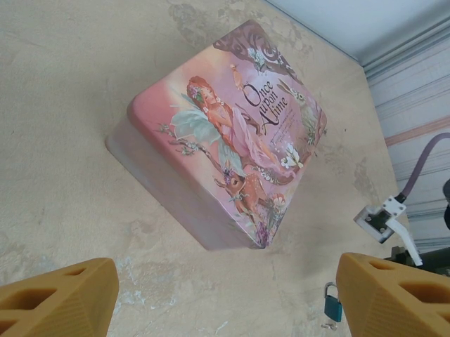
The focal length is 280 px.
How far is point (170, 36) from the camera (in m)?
0.377
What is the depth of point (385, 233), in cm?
31.1
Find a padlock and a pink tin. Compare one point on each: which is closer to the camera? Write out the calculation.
Padlock: pixel (333, 307), depth ≈ 35.9 cm
Pink tin: pixel (218, 140), depth ≈ 25.6 cm
Comparison: 25.6 < 35.9
Closer: pink tin
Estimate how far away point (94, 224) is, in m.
0.249
